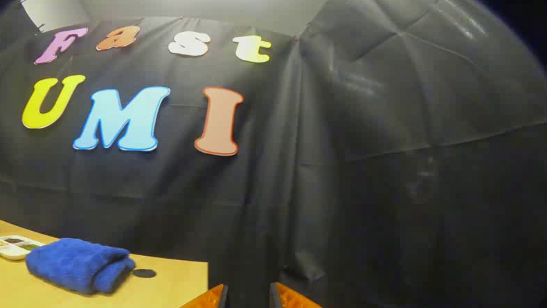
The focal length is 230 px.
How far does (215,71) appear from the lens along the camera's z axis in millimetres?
636

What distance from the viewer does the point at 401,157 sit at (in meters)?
0.471

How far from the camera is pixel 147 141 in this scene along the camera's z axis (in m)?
0.521

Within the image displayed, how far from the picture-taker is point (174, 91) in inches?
22.86

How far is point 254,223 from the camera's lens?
0.579 metres

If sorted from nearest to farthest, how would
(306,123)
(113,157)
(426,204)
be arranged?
(426,204) < (113,157) < (306,123)

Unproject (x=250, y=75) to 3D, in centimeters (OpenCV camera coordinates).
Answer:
(-6.3, -27.6, 65.3)

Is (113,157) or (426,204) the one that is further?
(113,157)

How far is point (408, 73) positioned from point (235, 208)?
630mm

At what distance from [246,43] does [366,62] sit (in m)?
0.369

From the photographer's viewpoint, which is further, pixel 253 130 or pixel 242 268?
pixel 253 130

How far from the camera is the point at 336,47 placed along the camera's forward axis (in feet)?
1.756

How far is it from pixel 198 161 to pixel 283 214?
0.281 m

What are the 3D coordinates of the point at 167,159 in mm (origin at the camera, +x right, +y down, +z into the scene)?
(-272, 7, 541)

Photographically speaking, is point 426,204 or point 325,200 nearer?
point 426,204

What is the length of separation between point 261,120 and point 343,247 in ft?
1.484

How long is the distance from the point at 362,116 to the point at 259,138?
289 mm

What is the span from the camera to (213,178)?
22.69 inches

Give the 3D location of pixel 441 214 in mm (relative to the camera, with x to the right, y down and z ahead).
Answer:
(354, 116, 360)

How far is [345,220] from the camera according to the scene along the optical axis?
52.2 centimetres

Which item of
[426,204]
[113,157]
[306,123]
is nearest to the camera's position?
[426,204]

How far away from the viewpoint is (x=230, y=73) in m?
0.649

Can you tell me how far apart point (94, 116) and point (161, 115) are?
0.684ft
